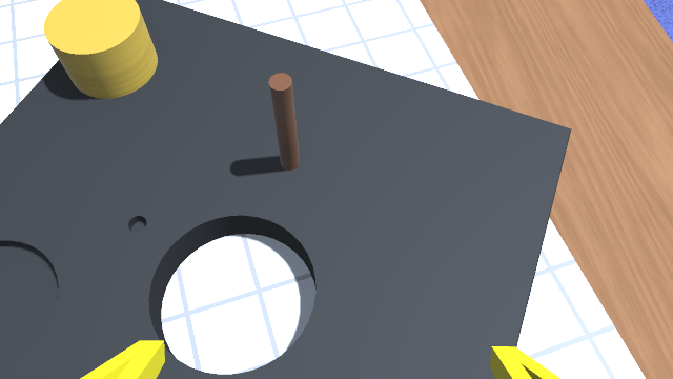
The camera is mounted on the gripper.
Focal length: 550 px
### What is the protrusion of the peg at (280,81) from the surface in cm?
4.4 cm

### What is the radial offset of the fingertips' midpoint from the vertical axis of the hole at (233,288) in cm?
5.0 cm

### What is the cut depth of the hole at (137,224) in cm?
0.4 cm

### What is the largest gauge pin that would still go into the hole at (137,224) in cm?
0.6 cm

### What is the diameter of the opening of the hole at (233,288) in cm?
5.4 cm

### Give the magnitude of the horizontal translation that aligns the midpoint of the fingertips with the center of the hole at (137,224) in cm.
9.1 cm

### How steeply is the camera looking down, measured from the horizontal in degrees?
60°

